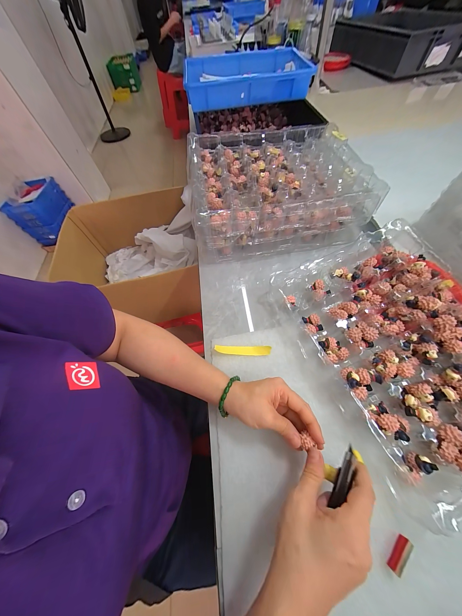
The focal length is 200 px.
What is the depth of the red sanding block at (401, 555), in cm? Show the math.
Opposite edges: (407, 537), (392, 572)
Physical size ≈ 4.0 cm
Size in the image = √((407 - 392)² + (572 - 537)²) = 38 px
Depth = focal length × physical size / size in the image = 200 × 4.0 / 38 = 21.1 cm
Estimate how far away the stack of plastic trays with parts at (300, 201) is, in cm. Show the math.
Opposite edges: (192, 200), (388, 186)
Physical size ≈ 45.5 cm
Size in the image = √((388 - 192)² + (200 - 186)²) = 196 px
Depth = focal length × physical size / size in the image = 200 × 45.5 / 196 = 46.4 cm
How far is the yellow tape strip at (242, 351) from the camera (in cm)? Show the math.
Opposite edges: (214, 350), (270, 351)
Physical size ≈ 9.4 cm
Size in the image = √((270 - 214)² + (351 - 350)²) = 56 px
Depth = focal length × physical size / size in the image = 200 × 9.4 / 56 = 33.6 cm
